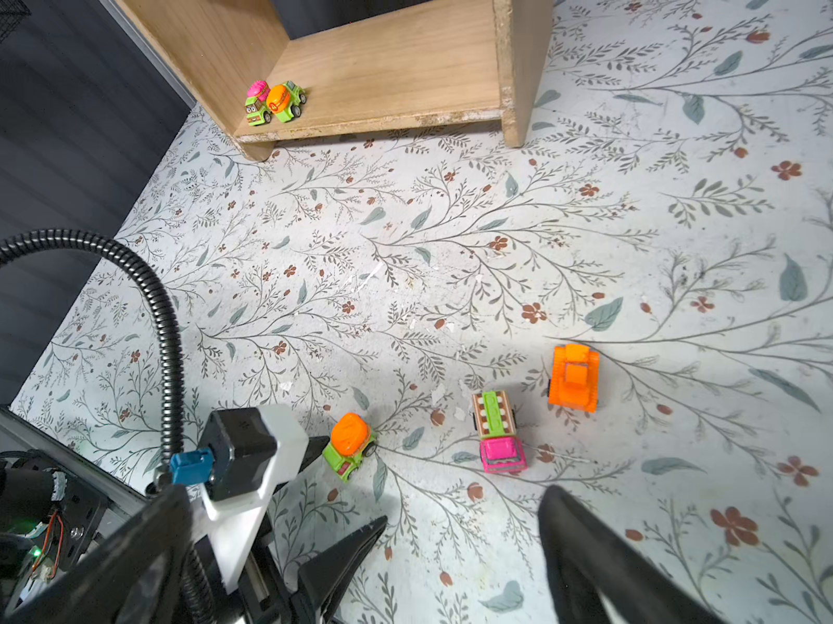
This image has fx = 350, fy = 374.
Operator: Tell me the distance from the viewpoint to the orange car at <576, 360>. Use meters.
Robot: 0.247 m
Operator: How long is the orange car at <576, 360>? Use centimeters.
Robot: 4.2 cm
